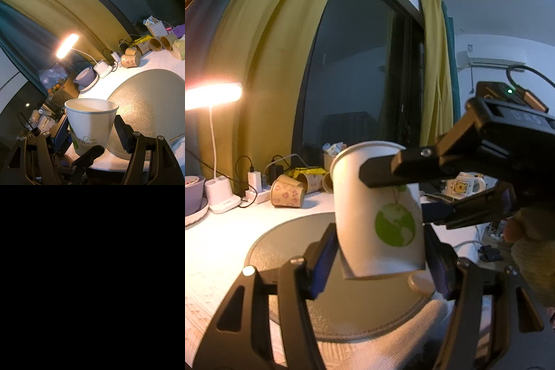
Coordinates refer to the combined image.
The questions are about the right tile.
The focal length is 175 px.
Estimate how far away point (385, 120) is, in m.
1.272
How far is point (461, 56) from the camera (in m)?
1.698
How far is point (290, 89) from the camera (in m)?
0.467
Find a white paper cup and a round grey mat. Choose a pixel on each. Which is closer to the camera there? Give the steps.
White paper cup: at (377, 211), depth ≈ 9.3 cm
Round grey mat: at (289, 242), depth ≈ 27.2 cm
Depths: 9.3 < 27.2
Closer: white paper cup
